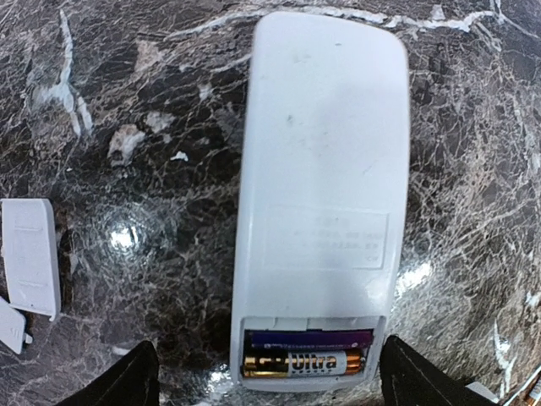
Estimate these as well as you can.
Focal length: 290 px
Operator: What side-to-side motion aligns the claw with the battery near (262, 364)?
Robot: The left/right displacement of the battery near (262, 364) relative to the tool tip is 3 millimetres left.
